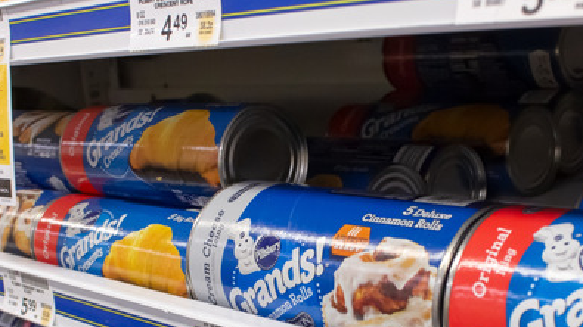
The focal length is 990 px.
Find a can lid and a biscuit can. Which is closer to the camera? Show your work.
Can lid: at (533, 150), depth ~ 67.4 cm
Biscuit can: at (326, 259), depth ~ 51.8 cm
Comparison: 51.8 < 67.4
Closer: biscuit can
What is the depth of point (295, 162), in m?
0.68
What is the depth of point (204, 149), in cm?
64.2
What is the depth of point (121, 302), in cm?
63.4
